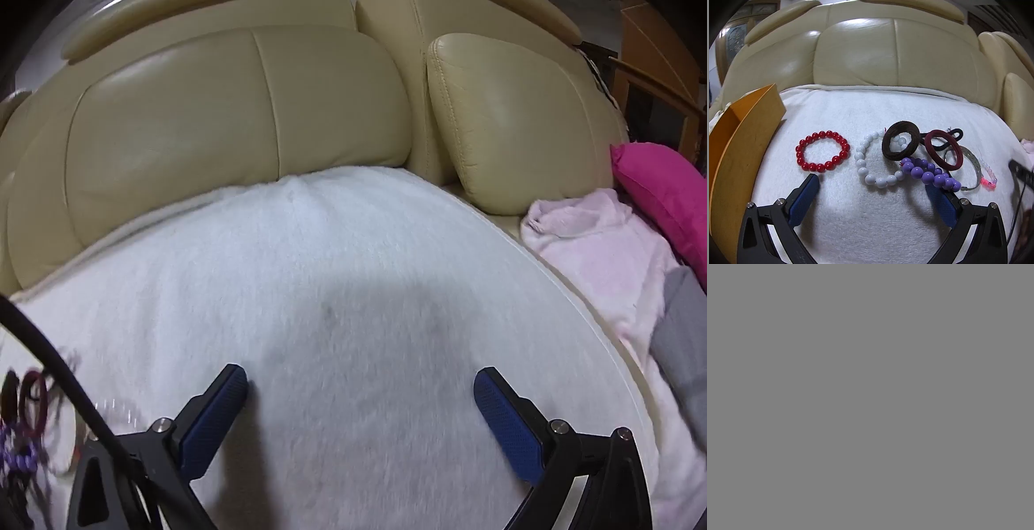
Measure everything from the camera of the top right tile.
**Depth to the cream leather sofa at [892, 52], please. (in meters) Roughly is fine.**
0.23 meters.

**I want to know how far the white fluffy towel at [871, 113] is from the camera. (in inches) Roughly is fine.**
7 inches.

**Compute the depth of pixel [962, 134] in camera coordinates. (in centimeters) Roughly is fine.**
13 centimeters.

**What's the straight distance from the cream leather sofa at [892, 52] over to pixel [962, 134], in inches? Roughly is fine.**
9 inches.

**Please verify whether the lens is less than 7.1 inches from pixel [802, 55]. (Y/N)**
N.

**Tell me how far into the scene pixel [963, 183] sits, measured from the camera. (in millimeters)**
90 millimeters.

